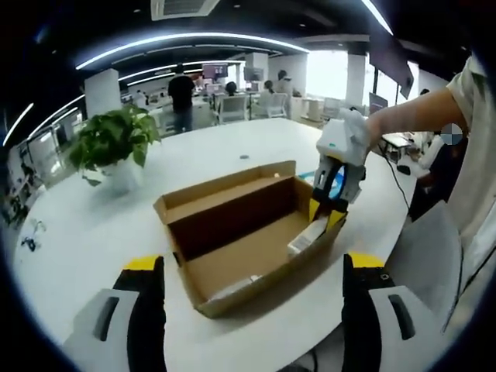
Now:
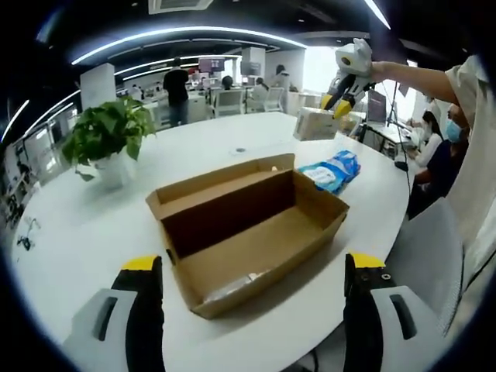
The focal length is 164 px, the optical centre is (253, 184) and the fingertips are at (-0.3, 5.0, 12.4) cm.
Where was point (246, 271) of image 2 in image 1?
[249, 272]
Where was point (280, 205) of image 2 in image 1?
[282, 210]
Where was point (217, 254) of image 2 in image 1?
[222, 257]
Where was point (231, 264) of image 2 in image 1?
[235, 266]
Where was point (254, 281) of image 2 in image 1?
[256, 282]
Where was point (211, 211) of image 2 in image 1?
[216, 217]
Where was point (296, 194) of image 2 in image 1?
[298, 200]
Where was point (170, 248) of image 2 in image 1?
[177, 251]
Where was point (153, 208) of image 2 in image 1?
[159, 213]
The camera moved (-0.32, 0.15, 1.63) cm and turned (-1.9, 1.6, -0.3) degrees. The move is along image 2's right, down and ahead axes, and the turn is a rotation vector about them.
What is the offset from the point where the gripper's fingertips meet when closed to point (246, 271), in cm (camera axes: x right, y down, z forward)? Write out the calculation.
In image 1: (249, 272)
Lens distortion: small
Without the rotation = (249, 272) rotated by (1.9, -1.6, 0.3) degrees = (244, 265)
Parallax in y = 265 - 271 = -6 px, too small to triangulate
Depth ≈ 25.0 cm
Right of the camera ≈ -1.2 cm
Down from the camera ≈ 14.6 cm
From the fingertips = (right, down, depth) - fingertips = (-1.2, 14.6, 25.0) - (-0.3, 5.0, 12.4) = (-0.9, 9.6, 12.6) cm
If I closed now, would that point be between the fingertips? no
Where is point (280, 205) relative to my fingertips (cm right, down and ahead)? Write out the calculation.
In image 1: (282, 210)
Lens distortion: small
Without the rotation = (282, 210) rotated by (1.9, -1.6, 0.3) degrees = (277, 204)
Parallax in x = 277 - 280 = -3 px, too small to triangulate
Depth ≈ 37.5 cm
Right of the camera = (x - centre x) * depth / focal length = (280 - 253) * 37.5 / 164 = 6.2 cm
Down from the camera = (y - centre y) * depth / focal length = (205 - 184) * 37.5 / 164 = 4.8 cm
From the fingertips = (right, down, depth) - fingertips = (6.2, 4.8, 37.5) - (-0.3, 5.0, 12.4) = (6.5, -0.2, 25.1) cm
If I closed now, would that point be between the fingertips? no
